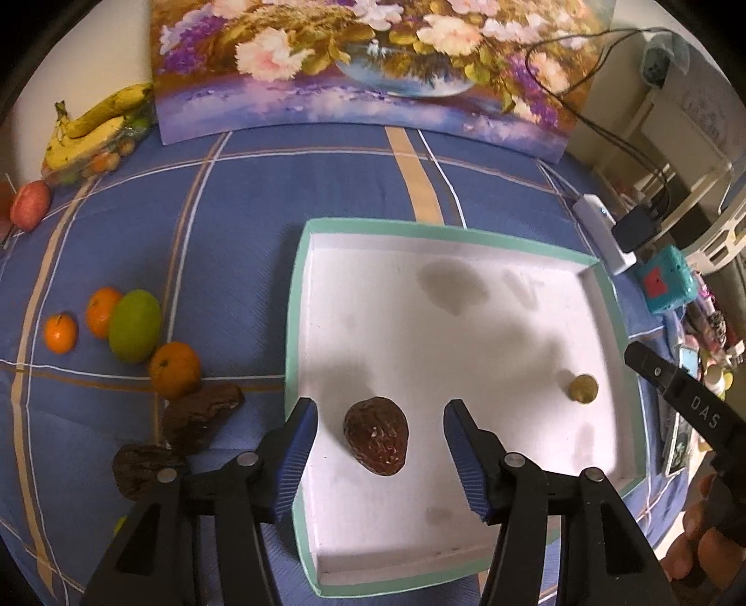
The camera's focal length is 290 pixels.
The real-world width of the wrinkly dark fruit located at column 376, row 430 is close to 3.1 cm.
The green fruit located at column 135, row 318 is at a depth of 13.2 cm.
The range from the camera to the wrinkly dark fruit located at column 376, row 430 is 13.5 cm.
